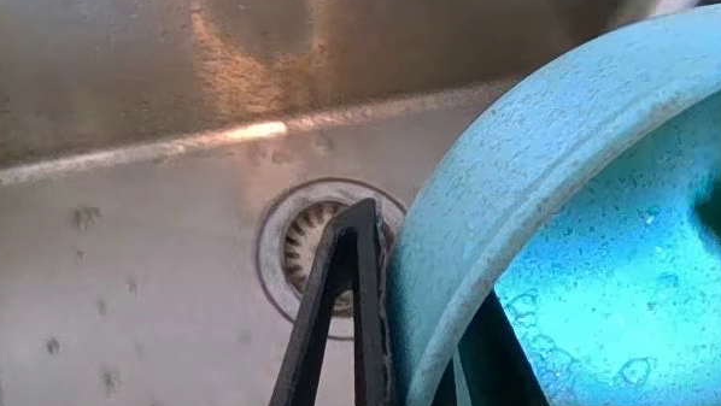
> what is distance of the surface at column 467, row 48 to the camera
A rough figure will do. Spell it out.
Fifty-five centimetres
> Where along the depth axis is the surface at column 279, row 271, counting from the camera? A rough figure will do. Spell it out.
Fifty-two centimetres
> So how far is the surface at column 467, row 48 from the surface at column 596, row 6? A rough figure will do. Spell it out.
Nine centimetres
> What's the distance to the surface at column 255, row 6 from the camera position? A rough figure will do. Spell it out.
Forty-five centimetres
